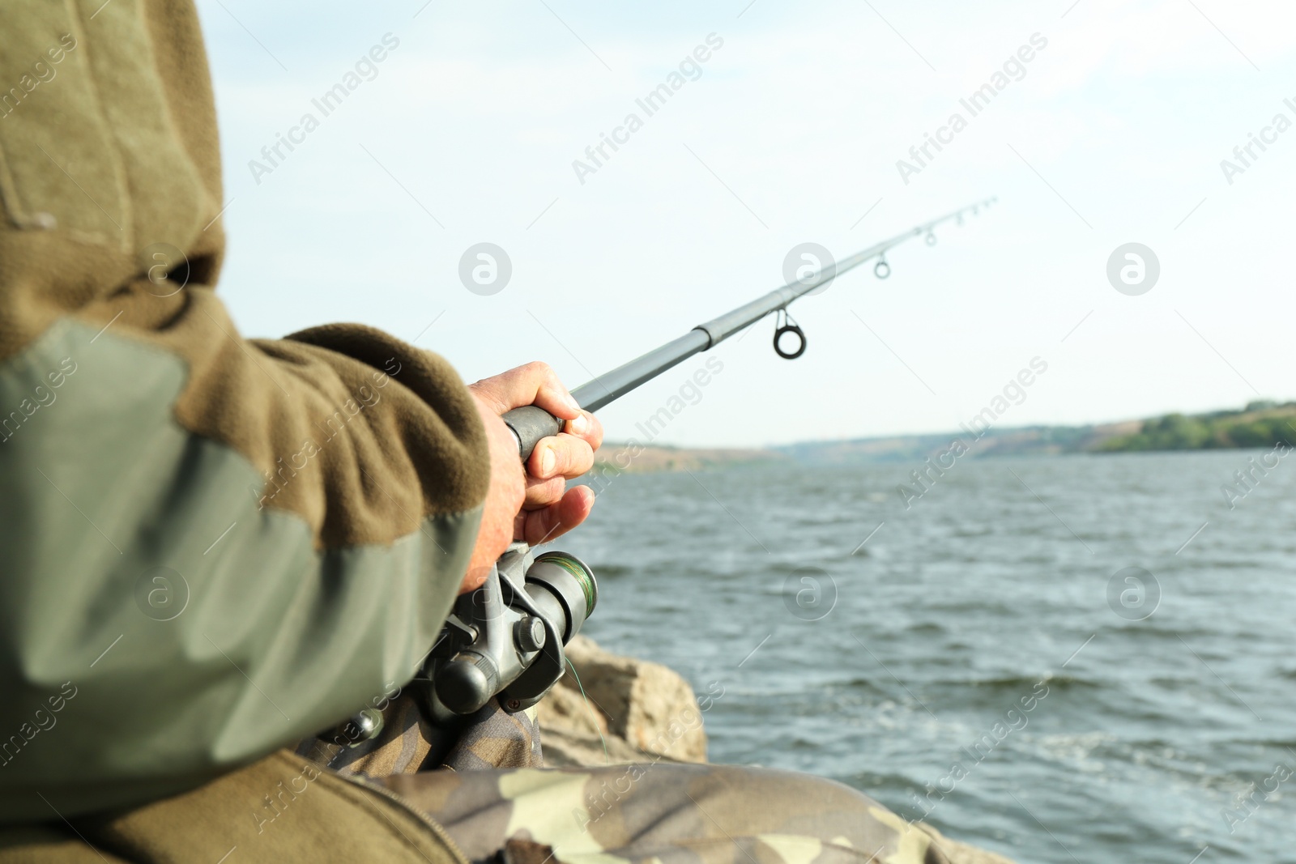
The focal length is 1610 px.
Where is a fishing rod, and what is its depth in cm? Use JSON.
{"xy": [557, 582], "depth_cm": 154.1}
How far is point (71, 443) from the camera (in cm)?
96.1
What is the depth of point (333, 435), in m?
1.092
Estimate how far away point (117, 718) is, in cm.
98.7
